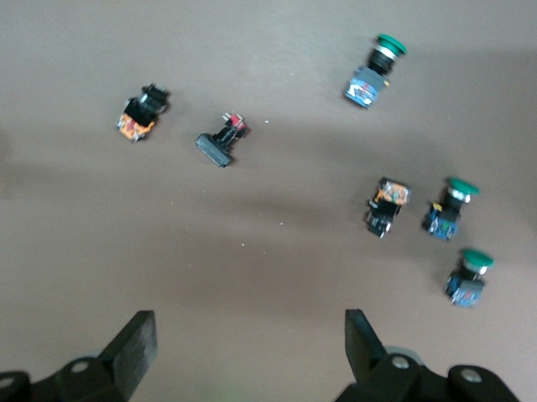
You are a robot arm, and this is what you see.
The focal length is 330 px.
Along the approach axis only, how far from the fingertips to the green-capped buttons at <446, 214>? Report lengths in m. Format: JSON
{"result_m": 0.255}
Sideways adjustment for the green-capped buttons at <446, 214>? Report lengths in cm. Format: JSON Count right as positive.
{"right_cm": 24.1}
